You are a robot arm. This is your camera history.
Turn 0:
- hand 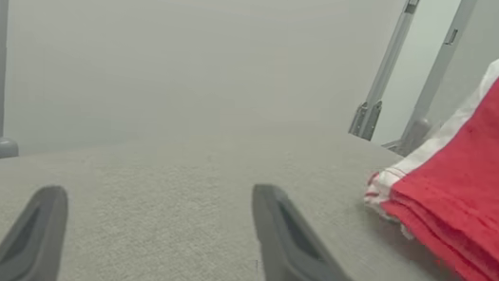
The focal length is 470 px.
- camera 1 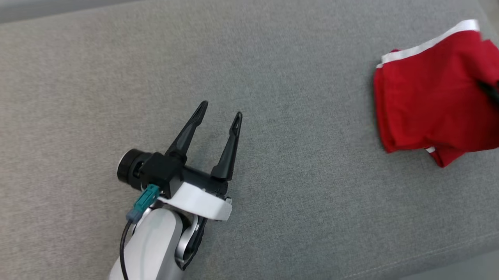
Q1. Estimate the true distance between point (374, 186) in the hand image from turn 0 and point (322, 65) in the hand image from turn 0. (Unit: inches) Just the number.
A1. 29.8

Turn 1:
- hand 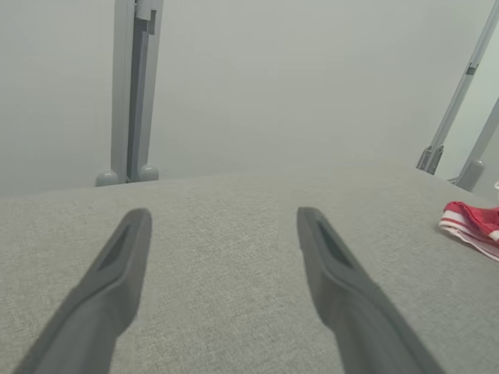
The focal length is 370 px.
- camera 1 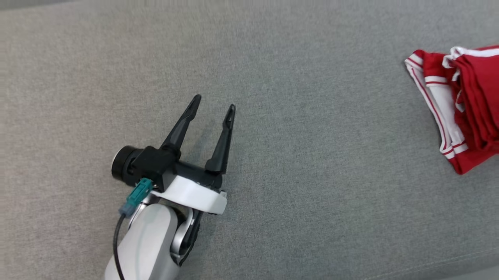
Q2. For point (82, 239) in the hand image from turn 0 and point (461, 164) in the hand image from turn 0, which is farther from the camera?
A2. point (461, 164) in the hand image from turn 0

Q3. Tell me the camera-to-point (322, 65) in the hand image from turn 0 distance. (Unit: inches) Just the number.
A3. 43.7

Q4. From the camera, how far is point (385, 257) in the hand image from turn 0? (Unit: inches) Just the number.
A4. 12.9

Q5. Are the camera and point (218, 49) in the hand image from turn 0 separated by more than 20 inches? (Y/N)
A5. Y

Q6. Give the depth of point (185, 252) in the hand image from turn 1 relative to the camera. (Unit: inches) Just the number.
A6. 10.1

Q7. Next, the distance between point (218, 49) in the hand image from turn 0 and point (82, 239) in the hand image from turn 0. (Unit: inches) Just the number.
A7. 25.2

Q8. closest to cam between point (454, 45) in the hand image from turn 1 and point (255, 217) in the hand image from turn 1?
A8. point (255, 217) in the hand image from turn 1

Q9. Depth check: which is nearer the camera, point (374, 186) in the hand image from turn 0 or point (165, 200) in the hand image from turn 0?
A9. point (165, 200) in the hand image from turn 0

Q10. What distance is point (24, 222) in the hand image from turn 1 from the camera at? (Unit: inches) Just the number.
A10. 10.2

